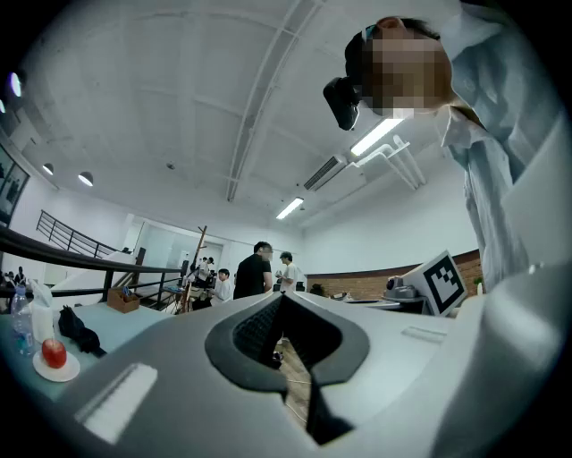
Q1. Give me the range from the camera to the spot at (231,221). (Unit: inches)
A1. 164.2 in.

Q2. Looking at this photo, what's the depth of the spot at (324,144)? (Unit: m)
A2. The depth is 2.254 m.

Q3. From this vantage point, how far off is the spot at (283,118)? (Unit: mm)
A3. The camera is 1935 mm from the spot at (283,118).

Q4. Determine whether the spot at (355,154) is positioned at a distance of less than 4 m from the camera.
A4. yep

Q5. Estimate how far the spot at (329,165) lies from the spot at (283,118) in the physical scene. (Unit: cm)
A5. Somewhere around 112.9 cm.

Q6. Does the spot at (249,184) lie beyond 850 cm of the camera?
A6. nope

